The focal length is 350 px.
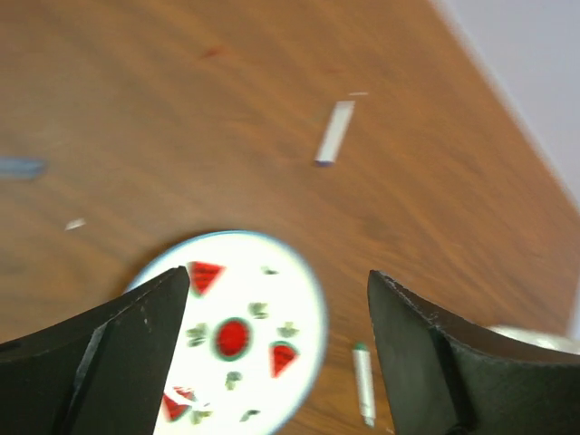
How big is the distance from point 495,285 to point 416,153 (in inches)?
10.99

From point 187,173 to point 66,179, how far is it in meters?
0.092

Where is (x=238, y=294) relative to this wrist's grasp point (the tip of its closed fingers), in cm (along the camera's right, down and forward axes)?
(-4.6, 4.6, 18.5)

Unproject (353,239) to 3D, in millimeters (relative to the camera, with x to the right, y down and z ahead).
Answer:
(68, 23, 417)

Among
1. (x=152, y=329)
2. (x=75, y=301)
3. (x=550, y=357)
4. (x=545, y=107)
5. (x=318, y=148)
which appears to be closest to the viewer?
(x=550, y=357)

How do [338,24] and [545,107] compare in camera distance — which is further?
[545,107]

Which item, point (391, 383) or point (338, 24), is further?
point (338, 24)

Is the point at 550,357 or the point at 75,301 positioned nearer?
the point at 550,357

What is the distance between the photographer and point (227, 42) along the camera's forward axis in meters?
0.332

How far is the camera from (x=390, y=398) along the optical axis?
0.380ft

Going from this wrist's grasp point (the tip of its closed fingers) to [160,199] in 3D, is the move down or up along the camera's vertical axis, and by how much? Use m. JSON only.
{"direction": "up", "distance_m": 0.042}

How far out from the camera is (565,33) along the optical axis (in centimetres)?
46.0

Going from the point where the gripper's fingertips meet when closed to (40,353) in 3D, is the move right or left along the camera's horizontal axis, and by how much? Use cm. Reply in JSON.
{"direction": "left", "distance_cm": 3.9}

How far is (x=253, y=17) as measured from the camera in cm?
34.6

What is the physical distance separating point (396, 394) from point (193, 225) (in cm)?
24.9

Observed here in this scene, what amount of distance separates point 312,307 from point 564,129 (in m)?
0.547

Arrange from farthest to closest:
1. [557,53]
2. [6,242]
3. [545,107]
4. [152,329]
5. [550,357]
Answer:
[545,107] → [557,53] → [6,242] → [152,329] → [550,357]

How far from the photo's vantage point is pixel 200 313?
314mm

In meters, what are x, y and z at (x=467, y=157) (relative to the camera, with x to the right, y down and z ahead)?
(0.260, -0.096, 0.533)

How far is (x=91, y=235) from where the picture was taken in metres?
0.276

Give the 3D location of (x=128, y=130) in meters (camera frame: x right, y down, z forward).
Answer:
(-0.138, -0.075, 0.289)

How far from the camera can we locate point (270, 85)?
35.7cm

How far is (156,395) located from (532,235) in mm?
712

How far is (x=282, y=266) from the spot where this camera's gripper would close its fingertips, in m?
0.205

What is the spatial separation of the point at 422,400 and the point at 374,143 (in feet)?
1.239

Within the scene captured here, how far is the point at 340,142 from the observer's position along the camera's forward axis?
404mm

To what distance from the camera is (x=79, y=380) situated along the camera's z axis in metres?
0.073
